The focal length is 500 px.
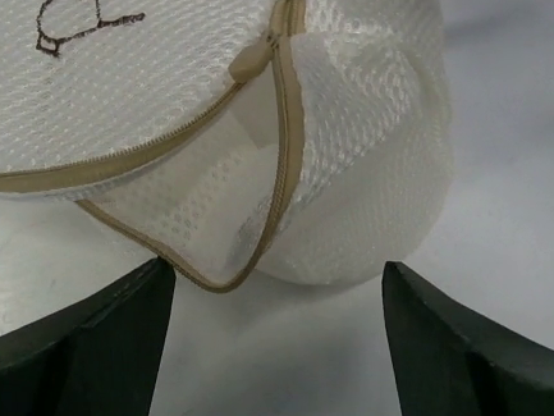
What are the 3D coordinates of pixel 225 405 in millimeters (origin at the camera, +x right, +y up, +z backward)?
(-21, -80, -203)

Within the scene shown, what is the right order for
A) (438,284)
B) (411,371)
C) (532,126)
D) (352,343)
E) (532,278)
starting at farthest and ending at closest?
(532,126) → (532,278) → (438,284) → (352,343) → (411,371)

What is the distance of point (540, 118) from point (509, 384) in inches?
11.53

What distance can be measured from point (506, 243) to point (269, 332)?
0.477 feet

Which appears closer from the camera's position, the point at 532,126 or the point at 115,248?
the point at 115,248

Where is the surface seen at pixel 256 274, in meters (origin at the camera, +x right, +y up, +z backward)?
(-0.009, -0.029, -0.222)

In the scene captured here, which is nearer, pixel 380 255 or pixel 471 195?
pixel 380 255

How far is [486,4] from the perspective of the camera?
323mm

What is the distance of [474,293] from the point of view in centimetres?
25.6

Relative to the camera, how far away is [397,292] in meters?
0.133

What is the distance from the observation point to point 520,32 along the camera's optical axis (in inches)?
12.82

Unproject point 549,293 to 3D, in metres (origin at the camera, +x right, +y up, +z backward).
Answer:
(0.152, -0.048, -0.272)

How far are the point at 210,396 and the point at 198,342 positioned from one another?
22 millimetres

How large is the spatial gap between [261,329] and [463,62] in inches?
8.05

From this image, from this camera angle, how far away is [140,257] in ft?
0.684

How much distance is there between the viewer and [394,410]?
0.225 m

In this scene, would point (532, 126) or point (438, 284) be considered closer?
point (438, 284)

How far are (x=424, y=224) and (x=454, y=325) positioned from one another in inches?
6.56

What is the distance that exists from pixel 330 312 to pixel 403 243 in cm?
5.1

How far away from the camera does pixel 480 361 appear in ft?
0.248

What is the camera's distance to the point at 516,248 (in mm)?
273

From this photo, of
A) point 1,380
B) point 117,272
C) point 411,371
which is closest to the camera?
point 1,380

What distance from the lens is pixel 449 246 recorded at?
10.21 inches
